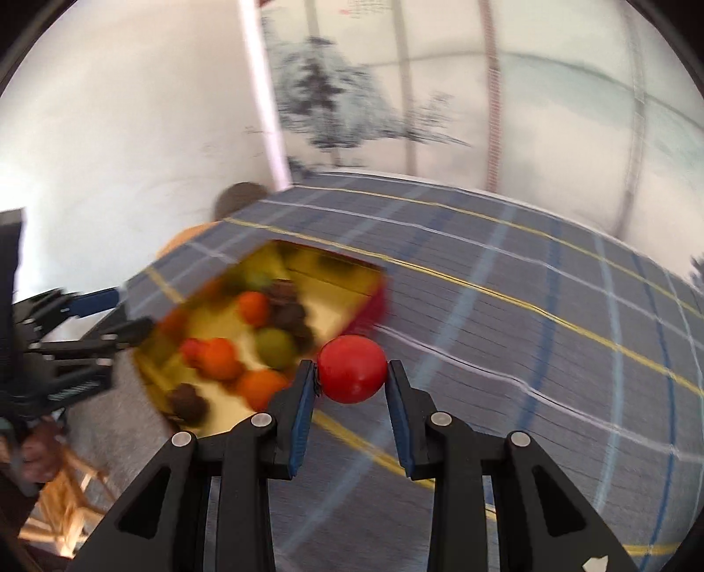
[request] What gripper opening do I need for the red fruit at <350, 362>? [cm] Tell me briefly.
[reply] Best guess: 2.9 cm.
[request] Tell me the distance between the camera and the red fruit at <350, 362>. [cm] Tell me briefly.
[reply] About 10.8 cm.
